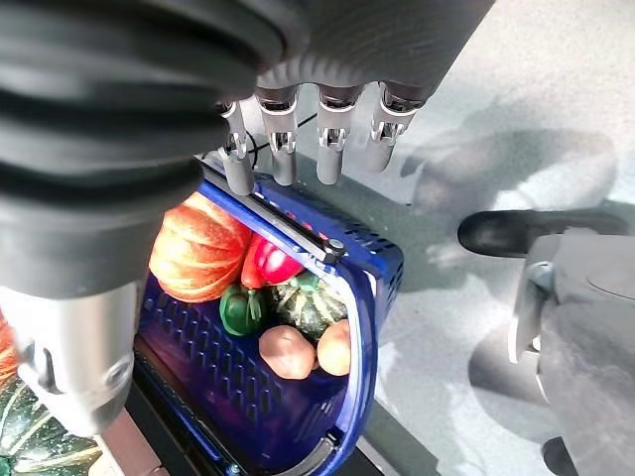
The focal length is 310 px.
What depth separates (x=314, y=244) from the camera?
0.25m

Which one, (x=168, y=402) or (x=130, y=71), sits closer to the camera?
(x=130, y=71)

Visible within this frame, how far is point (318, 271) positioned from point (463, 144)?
0.40 metres

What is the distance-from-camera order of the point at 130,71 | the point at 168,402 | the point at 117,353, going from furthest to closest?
the point at 168,402, the point at 117,353, the point at 130,71

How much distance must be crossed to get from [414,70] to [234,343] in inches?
19.26

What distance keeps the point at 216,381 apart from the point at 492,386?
0.47 m

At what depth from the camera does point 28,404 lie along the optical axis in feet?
1.23

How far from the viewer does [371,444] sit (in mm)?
701

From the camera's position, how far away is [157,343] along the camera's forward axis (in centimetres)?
47.7

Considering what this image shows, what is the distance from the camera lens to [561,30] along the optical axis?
0.43 m

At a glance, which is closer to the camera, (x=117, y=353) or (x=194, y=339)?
(x=117, y=353)

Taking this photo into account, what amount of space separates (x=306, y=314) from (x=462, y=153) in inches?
14.36

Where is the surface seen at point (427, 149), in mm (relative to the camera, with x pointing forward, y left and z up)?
(535, -211, 180)

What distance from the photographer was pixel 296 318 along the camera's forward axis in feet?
1.63

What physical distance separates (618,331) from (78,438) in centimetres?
48.9

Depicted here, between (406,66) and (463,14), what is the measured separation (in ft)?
0.06

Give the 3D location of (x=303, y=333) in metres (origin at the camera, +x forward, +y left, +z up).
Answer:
(0.494, 0.000, -0.125)

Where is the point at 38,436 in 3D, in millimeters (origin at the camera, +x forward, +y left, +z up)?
(362, 307, -211)

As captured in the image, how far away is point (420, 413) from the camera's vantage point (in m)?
0.64

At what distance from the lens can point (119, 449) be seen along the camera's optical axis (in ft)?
1.12

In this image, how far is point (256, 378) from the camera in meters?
0.47

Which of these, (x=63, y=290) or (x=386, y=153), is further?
(x=386, y=153)

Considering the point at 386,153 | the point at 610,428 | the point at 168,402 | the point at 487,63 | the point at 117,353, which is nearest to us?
the point at 117,353
